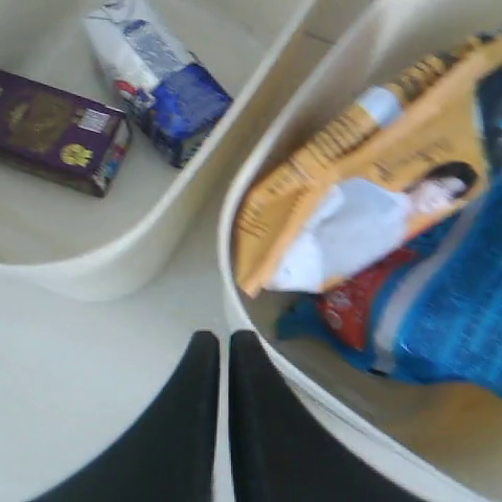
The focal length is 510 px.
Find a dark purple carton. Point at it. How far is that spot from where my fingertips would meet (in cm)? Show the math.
Where the fingertips would meet: pixel (230, 366), depth ≈ 12.0 cm
Dark purple carton: pixel (65, 138), depth ≈ 30.4 cm
Forward = object depth - fingertip depth = 30.4 - 12.0 = 18.4 cm
Right of the fingertips ≈ -9.8 cm
Down from the fingertips ≈ -8.5 cm
Total distance = √(forward² + right² + down²) = √(18.4² + (-9.8)² + (-8.5)²) = 22.5 cm
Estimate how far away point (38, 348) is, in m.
0.30
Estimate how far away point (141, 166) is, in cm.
33.5
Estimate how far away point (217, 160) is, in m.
0.22
